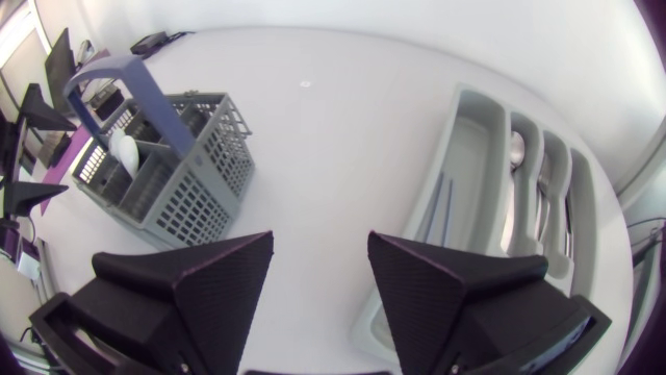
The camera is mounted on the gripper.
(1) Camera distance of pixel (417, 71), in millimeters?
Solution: 414
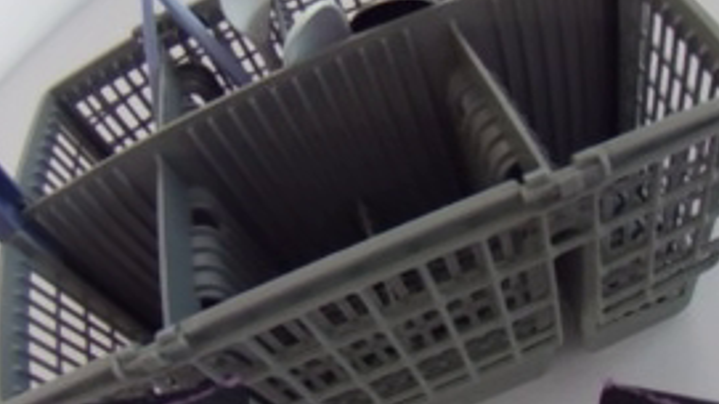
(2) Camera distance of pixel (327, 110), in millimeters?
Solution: 188
